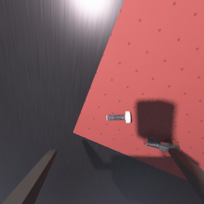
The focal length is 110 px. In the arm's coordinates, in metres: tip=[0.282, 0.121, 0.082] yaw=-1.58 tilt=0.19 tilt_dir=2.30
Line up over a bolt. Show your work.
Bolt: pixel (120, 117)
Spot straight below the gripper: (114, 120)
Error right in the image ≈ 0.007 m
Error up in the image ≈ 0.012 m
Image right, in the arm's axes = (cos(yaw), sin(yaw)) = (cos(-1.58), sin(-1.58)) = (-0.009, -1.000)
Image up, in the arm's axes = (-sin(yaw), cos(yaw)) = (1.000, -0.009)
Move = error right × image right + error up × image up = 0.007 × (-0.009, -1.000) + 0.012 × (1.000, -0.009) = (0.012, -0.007) m
Target = tip + move = (0.282, 0.121) + (0.012, -0.007) = (0.294, 0.114) m
Distance to move = √(0.012² + (-0.007)²) = 0.014 m
Lined up before moving (within 0.02 m)? 0.014 < 0.02, so yes
